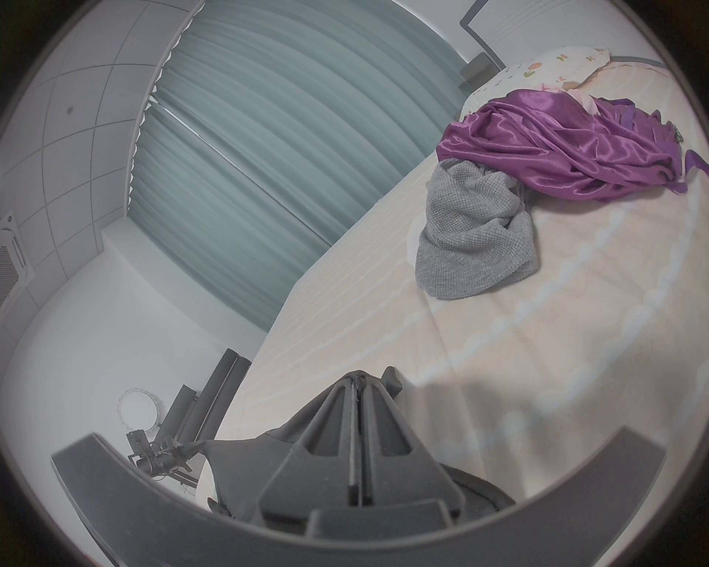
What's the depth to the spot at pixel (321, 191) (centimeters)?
137.1 cm
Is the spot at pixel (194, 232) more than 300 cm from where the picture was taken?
no
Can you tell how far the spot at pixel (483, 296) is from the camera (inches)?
6.9 in
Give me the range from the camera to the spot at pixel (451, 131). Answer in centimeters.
19.1 cm
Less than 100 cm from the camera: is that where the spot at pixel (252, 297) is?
no
